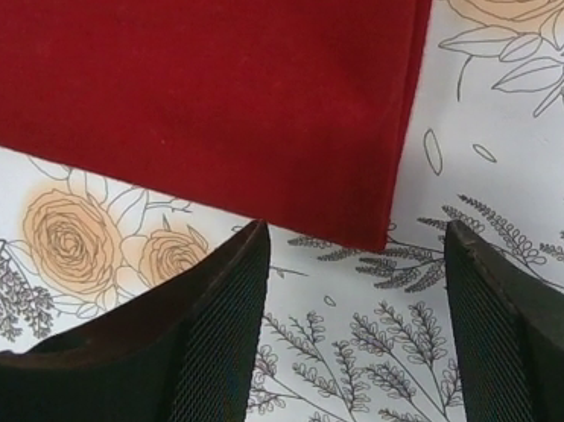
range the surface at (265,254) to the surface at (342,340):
61 mm
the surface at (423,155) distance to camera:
158 mm
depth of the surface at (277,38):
155 mm
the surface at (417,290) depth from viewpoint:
174 mm
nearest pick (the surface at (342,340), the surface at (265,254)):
The surface at (265,254)
